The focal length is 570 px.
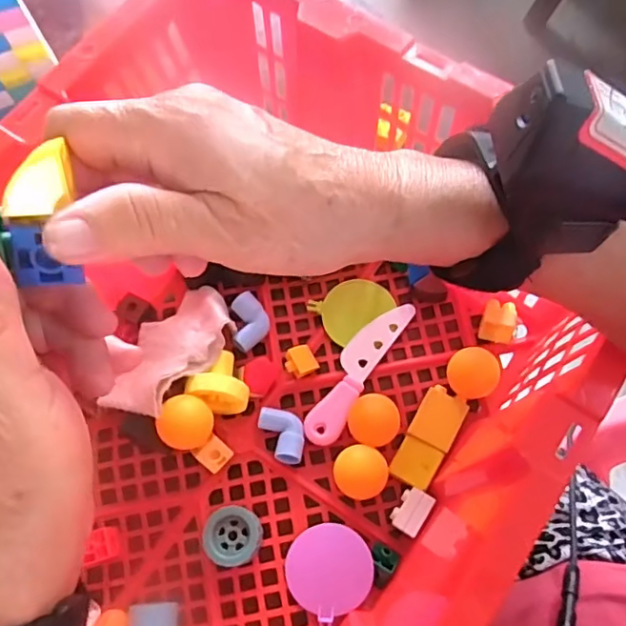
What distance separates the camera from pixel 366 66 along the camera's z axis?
356 millimetres

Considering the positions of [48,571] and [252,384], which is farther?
[252,384]

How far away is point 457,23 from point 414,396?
118.9 cm

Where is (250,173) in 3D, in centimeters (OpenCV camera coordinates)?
(-1.9, -4.3, 18.6)

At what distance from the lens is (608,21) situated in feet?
3.65

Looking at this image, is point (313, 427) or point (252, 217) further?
point (313, 427)

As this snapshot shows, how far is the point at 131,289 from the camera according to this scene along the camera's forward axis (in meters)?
0.46

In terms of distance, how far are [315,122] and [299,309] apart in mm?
136

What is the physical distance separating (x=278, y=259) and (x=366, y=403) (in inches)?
8.68

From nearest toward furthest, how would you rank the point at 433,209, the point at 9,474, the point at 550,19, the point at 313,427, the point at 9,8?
the point at 9,474 < the point at 433,209 < the point at 313,427 < the point at 9,8 < the point at 550,19

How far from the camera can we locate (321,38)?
1.167 ft

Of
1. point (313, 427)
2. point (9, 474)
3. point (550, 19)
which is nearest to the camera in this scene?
point (9, 474)

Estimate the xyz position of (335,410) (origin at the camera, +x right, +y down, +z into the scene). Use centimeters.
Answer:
(1.7, 7.1, 40.5)

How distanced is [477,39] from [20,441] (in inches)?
55.24

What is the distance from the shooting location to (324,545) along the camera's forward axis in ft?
1.21

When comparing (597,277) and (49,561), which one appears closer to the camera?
(49,561)

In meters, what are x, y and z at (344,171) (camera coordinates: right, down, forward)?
(0.011, -0.047, 0.199)

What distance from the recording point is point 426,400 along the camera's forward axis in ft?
1.30

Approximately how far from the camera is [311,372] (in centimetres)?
42.9

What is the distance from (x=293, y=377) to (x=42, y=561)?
0.26 metres

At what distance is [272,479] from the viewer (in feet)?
1.30

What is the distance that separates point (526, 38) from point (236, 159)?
129.4 cm

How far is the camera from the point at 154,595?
1.233 ft
